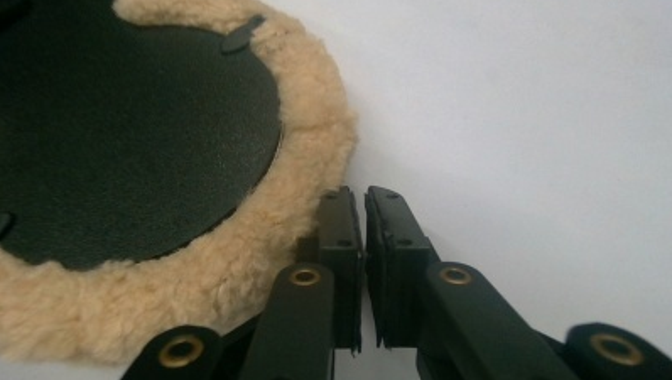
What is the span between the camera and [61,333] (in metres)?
0.08

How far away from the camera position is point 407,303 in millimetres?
74

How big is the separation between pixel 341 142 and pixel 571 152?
99 mm

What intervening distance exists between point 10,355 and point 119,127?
6.3cm

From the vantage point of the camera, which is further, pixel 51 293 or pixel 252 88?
pixel 252 88

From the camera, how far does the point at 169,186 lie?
0.325 feet

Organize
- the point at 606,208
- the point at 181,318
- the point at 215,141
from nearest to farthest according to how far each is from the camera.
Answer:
the point at 181,318
the point at 215,141
the point at 606,208

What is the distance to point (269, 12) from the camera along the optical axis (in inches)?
5.14

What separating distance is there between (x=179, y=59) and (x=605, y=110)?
0.546 ft

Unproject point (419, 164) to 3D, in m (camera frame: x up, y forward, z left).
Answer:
(0.009, 0.136, -0.031)

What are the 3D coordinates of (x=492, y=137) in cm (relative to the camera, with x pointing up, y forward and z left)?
(2.0, 14.4, -6.0)

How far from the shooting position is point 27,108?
11.0cm

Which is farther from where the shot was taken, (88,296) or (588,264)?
(588,264)

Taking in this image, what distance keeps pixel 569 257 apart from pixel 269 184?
102 mm

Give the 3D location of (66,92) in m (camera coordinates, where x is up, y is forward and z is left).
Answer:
(0.031, 0.114, 0.085)

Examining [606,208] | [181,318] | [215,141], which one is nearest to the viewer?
[181,318]

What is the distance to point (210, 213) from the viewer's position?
96 mm

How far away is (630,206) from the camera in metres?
0.13

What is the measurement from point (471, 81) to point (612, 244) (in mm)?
81

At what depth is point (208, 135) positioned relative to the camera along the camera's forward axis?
10.8 cm

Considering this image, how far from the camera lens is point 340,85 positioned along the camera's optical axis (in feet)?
0.38

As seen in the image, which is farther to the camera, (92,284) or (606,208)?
(606,208)

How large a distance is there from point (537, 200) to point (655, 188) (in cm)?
4.6
